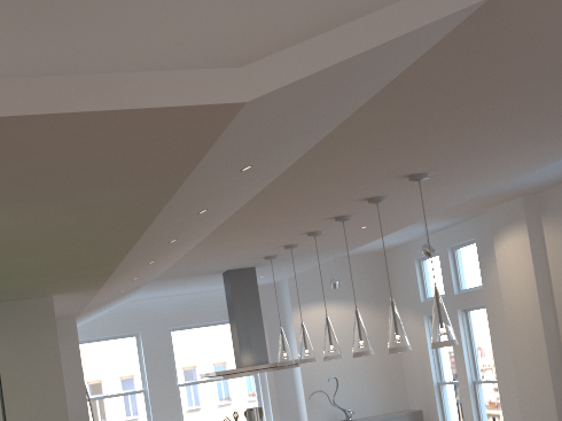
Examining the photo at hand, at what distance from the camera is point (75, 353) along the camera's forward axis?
955cm

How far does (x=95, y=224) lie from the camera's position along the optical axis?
14.0ft

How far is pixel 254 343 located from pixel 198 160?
268 inches

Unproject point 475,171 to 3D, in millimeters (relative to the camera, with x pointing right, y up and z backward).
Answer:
(1141, 232, -5926)

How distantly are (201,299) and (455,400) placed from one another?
338 cm

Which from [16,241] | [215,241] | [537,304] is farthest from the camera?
[537,304]

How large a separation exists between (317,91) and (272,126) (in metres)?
0.33

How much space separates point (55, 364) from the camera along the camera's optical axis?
707 centimetres

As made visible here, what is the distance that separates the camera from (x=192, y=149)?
121 inches

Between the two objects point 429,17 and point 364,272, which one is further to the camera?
point 364,272

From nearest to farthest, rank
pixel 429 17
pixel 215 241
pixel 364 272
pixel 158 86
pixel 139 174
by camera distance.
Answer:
pixel 158 86 → pixel 429 17 → pixel 139 174 → pixel 215 241 → pixel 364 272

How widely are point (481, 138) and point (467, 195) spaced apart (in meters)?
2.07

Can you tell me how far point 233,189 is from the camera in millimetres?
4752

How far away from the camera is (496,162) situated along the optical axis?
5.69 meters

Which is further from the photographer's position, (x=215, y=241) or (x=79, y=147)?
(x=215, y=241)

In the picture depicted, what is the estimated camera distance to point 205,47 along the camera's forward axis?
9.00ft

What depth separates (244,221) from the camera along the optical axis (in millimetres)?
6726

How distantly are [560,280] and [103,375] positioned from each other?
19.5 feet

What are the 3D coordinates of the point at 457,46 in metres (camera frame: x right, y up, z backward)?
(0.57, 0.53, -3.28)

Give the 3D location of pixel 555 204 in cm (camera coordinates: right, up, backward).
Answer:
(235, 6, -857)

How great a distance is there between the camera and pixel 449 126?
454 centimetres

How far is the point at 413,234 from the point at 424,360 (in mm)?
1734

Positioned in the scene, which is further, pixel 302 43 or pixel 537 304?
pixel 537 304
